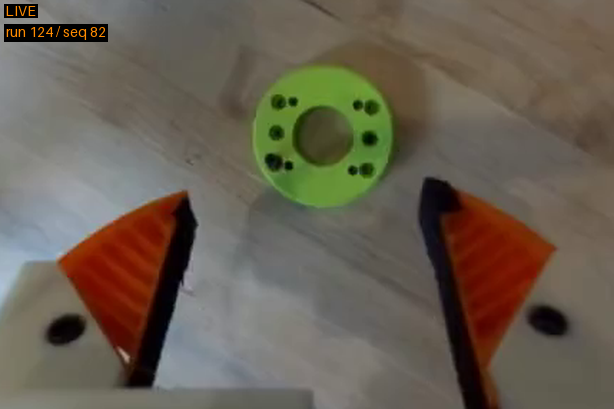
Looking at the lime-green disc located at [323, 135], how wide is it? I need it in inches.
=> 3.4
